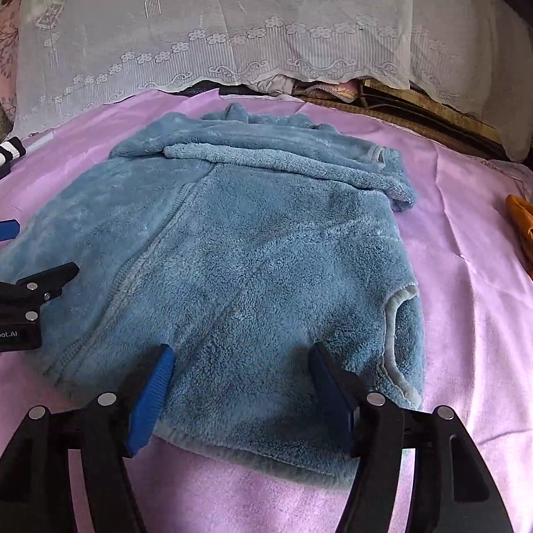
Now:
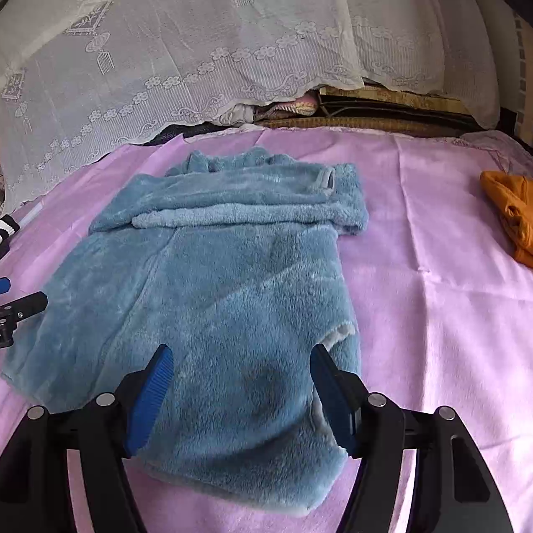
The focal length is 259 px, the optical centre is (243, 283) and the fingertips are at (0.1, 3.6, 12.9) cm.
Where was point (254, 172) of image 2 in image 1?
[303, 132]
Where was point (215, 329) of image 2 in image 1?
[275, 267]
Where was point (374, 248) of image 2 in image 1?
[421, 230]
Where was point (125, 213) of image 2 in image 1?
[158, 141]
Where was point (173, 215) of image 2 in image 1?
[217, 149]
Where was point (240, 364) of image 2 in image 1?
[305, 313]
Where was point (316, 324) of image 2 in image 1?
[385, 279]
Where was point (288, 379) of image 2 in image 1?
[356, 333]
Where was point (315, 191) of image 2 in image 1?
[369, 162]
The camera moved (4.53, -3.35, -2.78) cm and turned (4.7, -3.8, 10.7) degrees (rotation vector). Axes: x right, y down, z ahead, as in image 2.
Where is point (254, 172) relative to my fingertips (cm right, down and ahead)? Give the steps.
Match in image 1: (303, 132)
Lens distortion: too large to triangulate
Depth by eye ≈ 31.6 cm
Right of the camera ≈ 1.5 cm
Down from the camera ≈ -14.5 cm
From the fingertips = (right, down, depth) − fingertips = (1.5, -14.5, 31.6) − (0.1, 3.6, 12.9) = (1.4, -18.1, 18.7) cm
Between the fingers? no
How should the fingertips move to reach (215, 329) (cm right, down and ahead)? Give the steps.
Match in image 1: (275, 267)
Lens distortion: small
Corrected for the turn = (275, 267) rotated by (-4.7, 3.8, -10.7) degrees = (291, 281)
Disparity in x = 291 − 215 = 76 px
Pixels from centre = 291 − 243 = 48 px
Depth = (focal length × move right − pixels from centre × move ahead) / disparity = (259 × 4.53 − 48 × (-2.78)) / 76 = (1173.27 − (-133.44)) / 76 = 1306.71 / 76 = 17.2 cm
Right of the camera = (x − centre x) × depth / focal length = (215 − 243) × 17.2 / 259 = -1.9 cm
Down from the camera = (y − centre y) × depth / focal length = (329 − 283) × 17.2 / 259 = 3.1 cm
From the fingertips = (right, down, depth) − fingertips = (-1.9, 3.1, 17.2) − (0.1, 3.6, 12.9) = (-2.0, -0.5, 4.3) cm
Between the fingers? no
